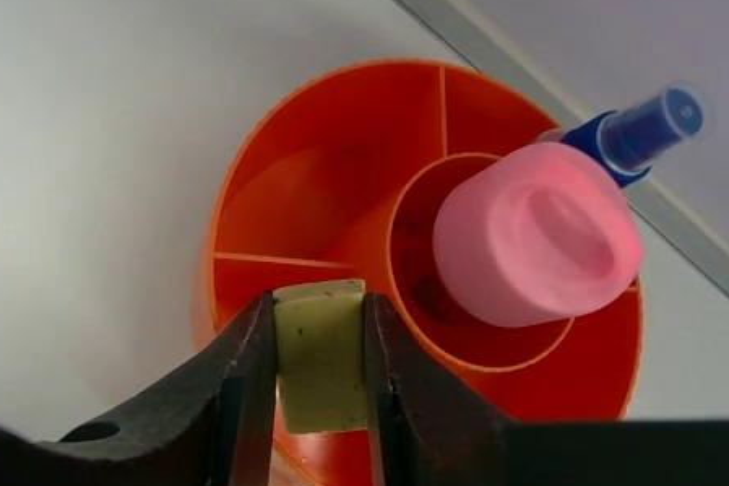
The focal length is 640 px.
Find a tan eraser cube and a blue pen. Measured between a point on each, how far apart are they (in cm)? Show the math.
Tan eraser cube: pixel (322, 369), depth ≈ 14.1 cm
Blue pen: pixel (642, 130), depth ≈ 16.6 cm
Gap in the image plane ≈ 10.0 cm
Depth gap = 16.6 - 14.1 = 2.5 cm
Distance = sqrt(gap in the image plane^2 + depth gap^2) = sqrt(10.0^2 + 2.5^2) = 10.3 cm
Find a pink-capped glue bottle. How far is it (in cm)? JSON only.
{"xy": [536, 234], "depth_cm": 14.0}
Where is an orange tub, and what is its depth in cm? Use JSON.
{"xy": [309, 142], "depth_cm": 23.5}
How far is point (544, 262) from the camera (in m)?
0.14
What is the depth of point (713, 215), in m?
0.37
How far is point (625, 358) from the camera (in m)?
0.21
